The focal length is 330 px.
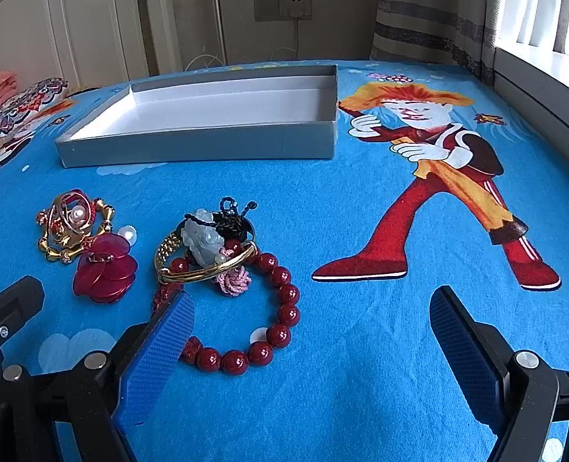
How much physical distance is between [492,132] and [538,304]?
209mm

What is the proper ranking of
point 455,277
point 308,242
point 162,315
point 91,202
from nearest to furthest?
1. point 162,315
2. point 455,277
3. point 308,242
4. point 91,202

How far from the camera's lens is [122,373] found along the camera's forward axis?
7.0cm

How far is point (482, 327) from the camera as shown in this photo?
0.078m

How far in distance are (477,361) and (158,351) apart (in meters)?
0.089

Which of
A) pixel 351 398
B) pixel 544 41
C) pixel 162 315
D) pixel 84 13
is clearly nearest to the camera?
pixel 162 315

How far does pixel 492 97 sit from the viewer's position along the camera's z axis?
346mm

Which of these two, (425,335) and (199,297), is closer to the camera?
(425,335)

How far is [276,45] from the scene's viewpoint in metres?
0.896

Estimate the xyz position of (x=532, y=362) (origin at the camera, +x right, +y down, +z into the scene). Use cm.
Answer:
(6.1, 3.5, 6.0)

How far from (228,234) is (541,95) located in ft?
1.183

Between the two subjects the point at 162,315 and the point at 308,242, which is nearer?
the point at 162,315

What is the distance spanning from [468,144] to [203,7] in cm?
93.6

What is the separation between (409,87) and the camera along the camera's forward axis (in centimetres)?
37.2

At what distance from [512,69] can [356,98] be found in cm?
22.1

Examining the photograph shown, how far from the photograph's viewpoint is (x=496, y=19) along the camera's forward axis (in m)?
0.307

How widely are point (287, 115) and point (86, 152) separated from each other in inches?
8.26

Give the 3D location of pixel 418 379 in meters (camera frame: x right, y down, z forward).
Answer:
(0.057, 0.066, 0.125)

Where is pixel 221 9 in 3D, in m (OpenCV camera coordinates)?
(-0.208, -0.671, 0.830)

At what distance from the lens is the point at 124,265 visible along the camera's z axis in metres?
0.170

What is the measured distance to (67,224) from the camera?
0.213 metres

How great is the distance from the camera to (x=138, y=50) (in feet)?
2.940

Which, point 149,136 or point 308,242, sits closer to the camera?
point 308,242
